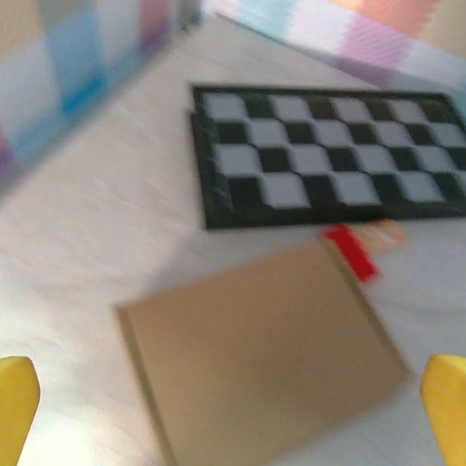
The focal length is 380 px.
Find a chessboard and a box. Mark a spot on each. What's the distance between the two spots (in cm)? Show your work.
Chessboard: at (286, 155), depth ~ 40.9 cm
Box: at (258, 356), depth ~ 28.9 cm
Gap across the image ~ 18.2 cm
Depth gap = 40.9 - 28.9 = 12.0 cm
Straight-line distance = sqrt(gap across the image**2 + depth gap**2) = sqrt(18.2**2 + 12.0**2) = 21.8 cm
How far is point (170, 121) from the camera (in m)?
0.47
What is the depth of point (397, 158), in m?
0.43
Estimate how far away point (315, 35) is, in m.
0.57
